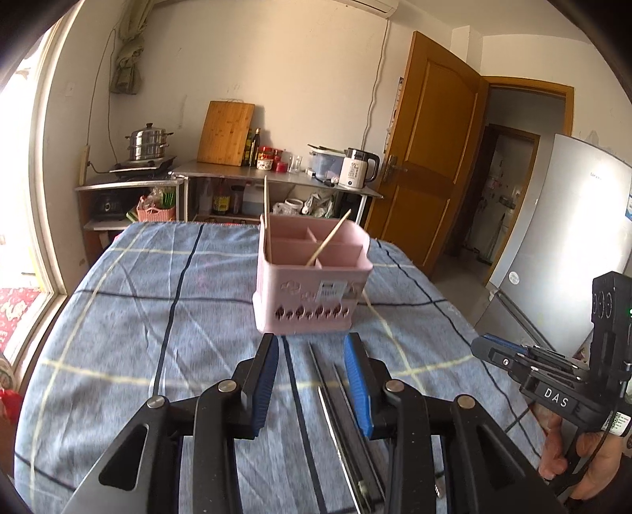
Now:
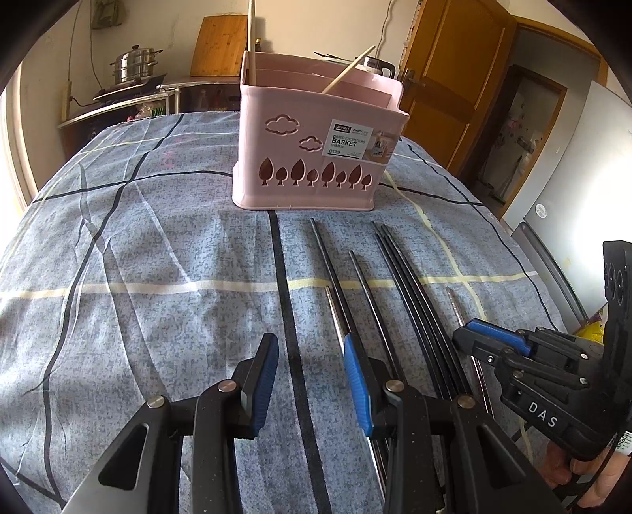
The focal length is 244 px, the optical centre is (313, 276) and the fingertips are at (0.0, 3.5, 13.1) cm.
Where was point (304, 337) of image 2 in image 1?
[306, 414]
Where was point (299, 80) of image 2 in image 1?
[299, 247]
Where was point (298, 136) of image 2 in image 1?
[299, 291]
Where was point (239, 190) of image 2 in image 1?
[261, 321]
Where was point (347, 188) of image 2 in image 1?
[332, 317]
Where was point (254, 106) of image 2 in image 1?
[273, 277]
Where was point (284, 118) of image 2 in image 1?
[291, 282]
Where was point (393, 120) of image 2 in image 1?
[361, 274]
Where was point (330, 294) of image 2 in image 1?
[320, 391]
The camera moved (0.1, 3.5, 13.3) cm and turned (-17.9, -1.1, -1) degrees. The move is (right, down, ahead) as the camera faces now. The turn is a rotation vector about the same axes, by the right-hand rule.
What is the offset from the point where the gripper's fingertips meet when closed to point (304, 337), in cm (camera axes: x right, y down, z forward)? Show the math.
In image 1: (306, 414)
Lens distortion: too large to triangulate
Depth by eye ≈ 13.9 cm
Right of the camera = (x − centre x) × depth / focal length = (304 − 313) × 13.9 / 244 = -0.5 cm
Down from the camera = (y − centre y) × depth / focal length = (337 − 276) × 13.9 / 244 = 3.5 cm
From the fingertips = (right, down, depth) − fingertips = (-0.5, 3.5, 13.9) − (0.0, 3.5, 13.1) = (-0.5, 0.0, 0.8) cm
Between the fingers? maybe
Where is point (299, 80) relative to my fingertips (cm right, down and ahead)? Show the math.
In image 1: (299, 247)
Lens distortion: too large to triangulate
Depth by eye ≈ 16.1 cm
Right of the camera ≈ -1.2 cm
Down from the camera ≈ -17.2 cm
From the fingertips = (right, down, depth) − fingertips = (-1.2, -17.2, 16.1) − (0.0, 3.5, 13.1) = (-1.2, -20.7, 3.0) cm
Between the fingers? no
